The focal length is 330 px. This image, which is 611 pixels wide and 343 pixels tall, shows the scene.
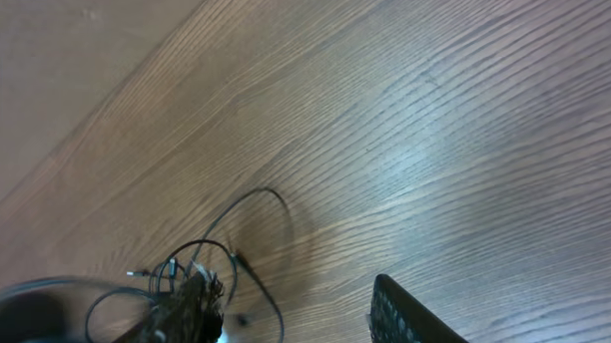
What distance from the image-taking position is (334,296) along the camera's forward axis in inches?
16.78

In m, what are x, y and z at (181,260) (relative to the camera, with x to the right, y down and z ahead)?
(-0.208, 0.149, 0.535)

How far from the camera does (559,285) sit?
32.5 cm

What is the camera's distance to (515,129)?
1.084ft

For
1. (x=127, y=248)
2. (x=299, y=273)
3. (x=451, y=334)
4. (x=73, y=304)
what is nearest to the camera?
(x=451, y=334)

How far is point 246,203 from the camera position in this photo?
0.47 meters

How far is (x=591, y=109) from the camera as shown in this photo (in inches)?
12.00

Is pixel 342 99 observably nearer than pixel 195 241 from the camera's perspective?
Yes

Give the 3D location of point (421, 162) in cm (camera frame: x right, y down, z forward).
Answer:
(13.2, -1.1, 37.0)

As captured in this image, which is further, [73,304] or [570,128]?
[73,304]

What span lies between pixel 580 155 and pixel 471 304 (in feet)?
0.62

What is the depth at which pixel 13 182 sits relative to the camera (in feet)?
2.35

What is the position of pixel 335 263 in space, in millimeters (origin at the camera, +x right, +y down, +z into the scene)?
(39, 120, 422)

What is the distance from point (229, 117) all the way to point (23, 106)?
1.155ft

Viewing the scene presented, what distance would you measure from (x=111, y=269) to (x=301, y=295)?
40.5cm

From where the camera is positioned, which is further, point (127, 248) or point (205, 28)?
point (127, 248)

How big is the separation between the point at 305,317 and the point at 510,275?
256 millimetres

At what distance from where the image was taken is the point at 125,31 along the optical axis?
468mm

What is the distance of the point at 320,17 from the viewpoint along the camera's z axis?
1.333ft

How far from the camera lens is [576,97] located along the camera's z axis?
0.31 meters

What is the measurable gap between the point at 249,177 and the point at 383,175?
192 mm

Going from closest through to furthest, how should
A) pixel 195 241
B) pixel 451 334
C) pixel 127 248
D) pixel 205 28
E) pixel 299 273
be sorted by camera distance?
pixel 451 334 < pixel 299 273 < pixel 205 28 < pixel 195 241 < pixel 127 248

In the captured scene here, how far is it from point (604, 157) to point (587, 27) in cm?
12.1
